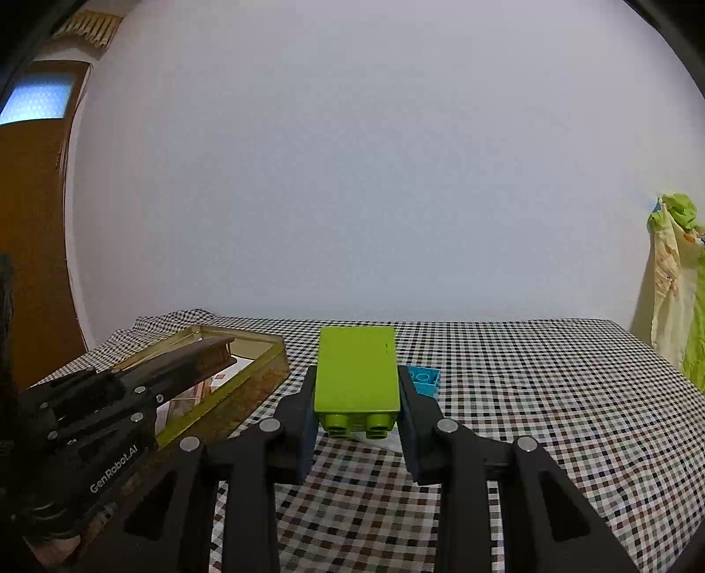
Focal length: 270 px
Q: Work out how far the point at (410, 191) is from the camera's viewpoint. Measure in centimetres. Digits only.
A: 46.0
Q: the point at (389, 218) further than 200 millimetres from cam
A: Yes
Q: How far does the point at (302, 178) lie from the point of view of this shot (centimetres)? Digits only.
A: 49.9
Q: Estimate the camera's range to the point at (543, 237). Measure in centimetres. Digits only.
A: 41.5
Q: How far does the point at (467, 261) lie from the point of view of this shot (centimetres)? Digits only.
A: 47.0
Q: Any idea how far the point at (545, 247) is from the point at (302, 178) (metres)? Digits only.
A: 0.488
